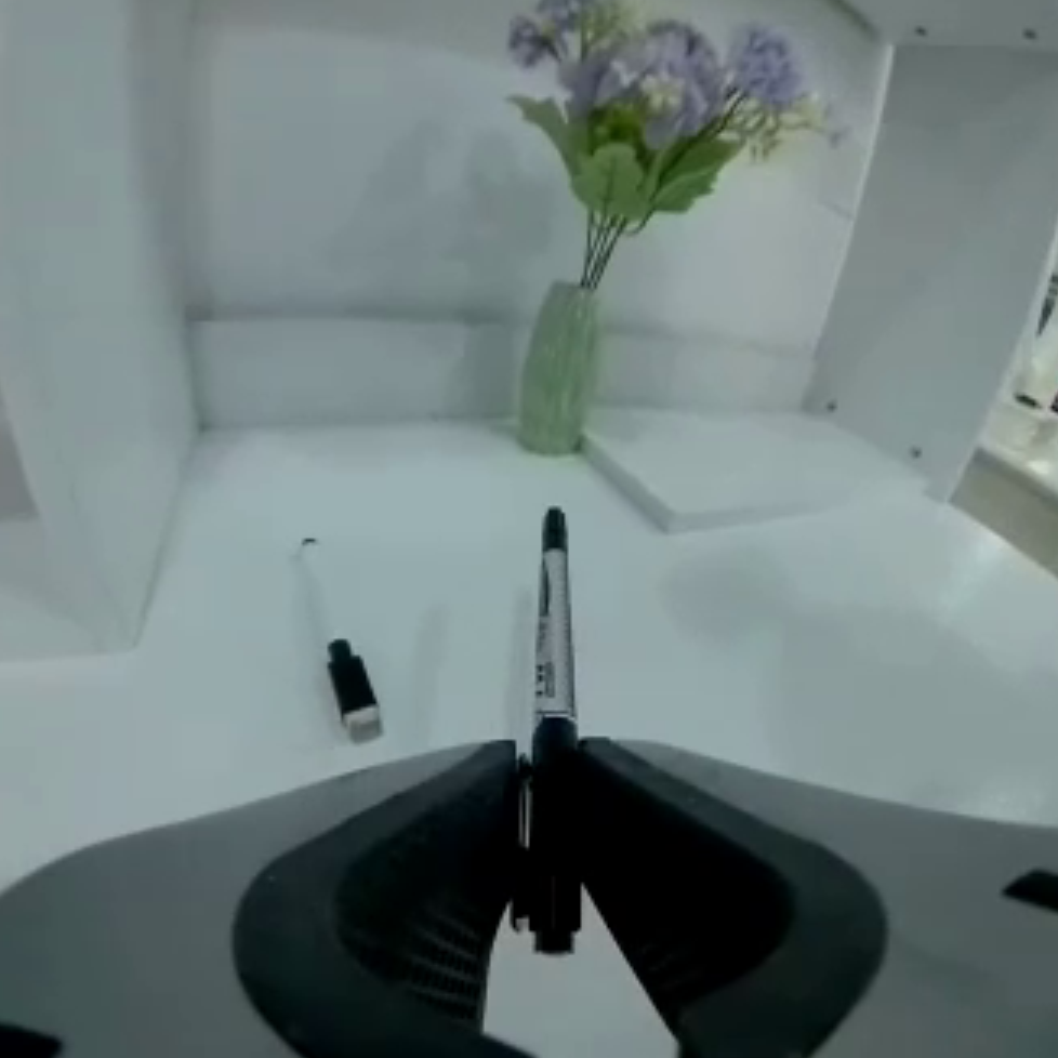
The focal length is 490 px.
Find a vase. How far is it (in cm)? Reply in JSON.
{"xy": [559, 371], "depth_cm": 34.9}
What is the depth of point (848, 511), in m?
0.40
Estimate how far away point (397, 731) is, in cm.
17.0
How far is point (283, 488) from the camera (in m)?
0.29
